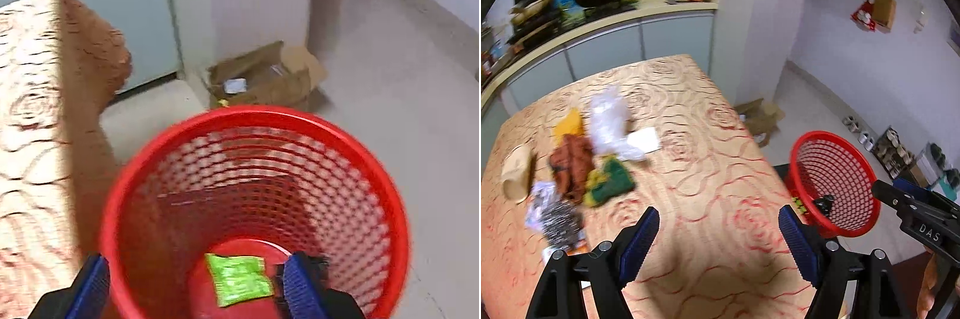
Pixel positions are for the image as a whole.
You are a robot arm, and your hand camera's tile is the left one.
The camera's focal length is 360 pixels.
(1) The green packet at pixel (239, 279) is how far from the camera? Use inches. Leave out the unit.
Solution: 14
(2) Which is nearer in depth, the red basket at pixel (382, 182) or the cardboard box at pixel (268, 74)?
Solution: red basket
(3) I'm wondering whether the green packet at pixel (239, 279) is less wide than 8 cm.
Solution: yes
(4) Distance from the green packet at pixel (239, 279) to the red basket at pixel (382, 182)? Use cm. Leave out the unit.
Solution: 19
